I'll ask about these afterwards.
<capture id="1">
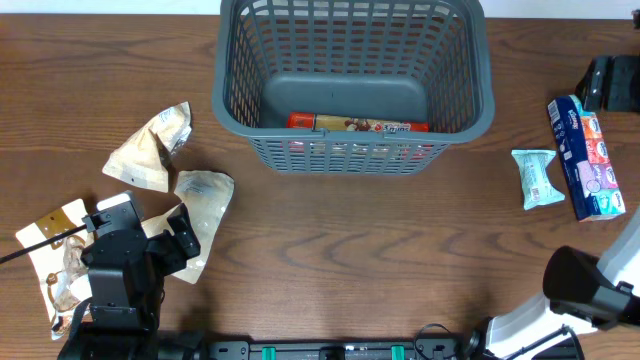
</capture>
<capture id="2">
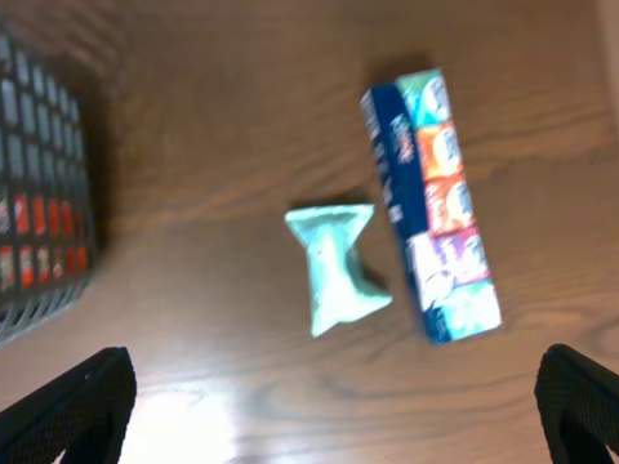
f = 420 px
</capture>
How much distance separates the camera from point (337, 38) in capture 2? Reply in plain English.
Point (337, 38) in capture 2 lies at roughly 461 mm from the camera.
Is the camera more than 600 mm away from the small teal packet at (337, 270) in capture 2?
no
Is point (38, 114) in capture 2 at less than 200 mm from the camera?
no
